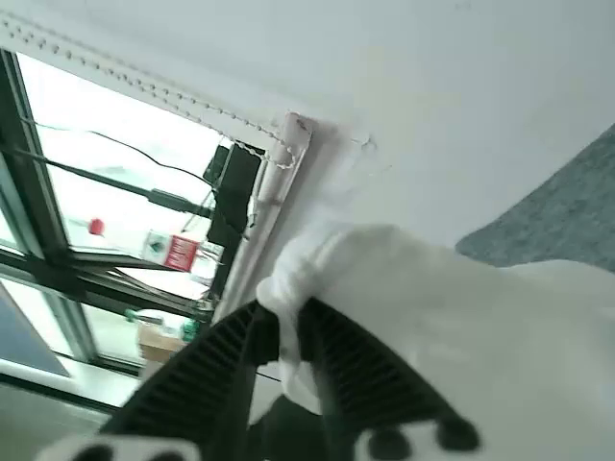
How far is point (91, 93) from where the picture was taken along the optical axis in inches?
27.34

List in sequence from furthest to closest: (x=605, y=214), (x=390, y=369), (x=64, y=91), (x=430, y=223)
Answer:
(x=64, y=91)
(x=430, y=223)
(x=605, y=214)
(x=390, y=369)

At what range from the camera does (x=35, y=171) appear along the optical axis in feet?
3.997

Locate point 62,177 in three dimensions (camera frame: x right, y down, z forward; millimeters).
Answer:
(-697, -156, 1248)

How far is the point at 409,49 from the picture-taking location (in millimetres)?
379

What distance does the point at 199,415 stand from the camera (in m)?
0.085

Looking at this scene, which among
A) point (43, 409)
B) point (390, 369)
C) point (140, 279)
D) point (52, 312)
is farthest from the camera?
point (43, 409)

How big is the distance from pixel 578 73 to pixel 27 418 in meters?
3.728

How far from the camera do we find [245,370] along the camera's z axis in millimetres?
102

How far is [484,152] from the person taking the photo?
0.440m

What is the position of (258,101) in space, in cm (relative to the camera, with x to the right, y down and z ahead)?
(-4.9, -13.4, 44.6)

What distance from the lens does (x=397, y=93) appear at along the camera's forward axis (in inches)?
16.24

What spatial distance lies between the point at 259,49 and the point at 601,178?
33.0 centimetres

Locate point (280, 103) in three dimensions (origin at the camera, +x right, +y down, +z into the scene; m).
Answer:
(-0.027, -0.131, 0.444)

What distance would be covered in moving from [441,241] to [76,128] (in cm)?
63.6

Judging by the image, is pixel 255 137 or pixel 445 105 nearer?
pixel 445 105

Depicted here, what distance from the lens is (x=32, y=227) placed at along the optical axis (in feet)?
4.838

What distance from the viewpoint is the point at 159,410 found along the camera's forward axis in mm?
85

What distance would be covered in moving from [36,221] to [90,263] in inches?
11.29

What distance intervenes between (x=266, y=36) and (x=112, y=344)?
318.7cm

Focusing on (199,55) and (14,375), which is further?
(14,375)

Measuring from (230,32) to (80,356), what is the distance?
3357mm

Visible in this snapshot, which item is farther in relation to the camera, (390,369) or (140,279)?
(140,279)
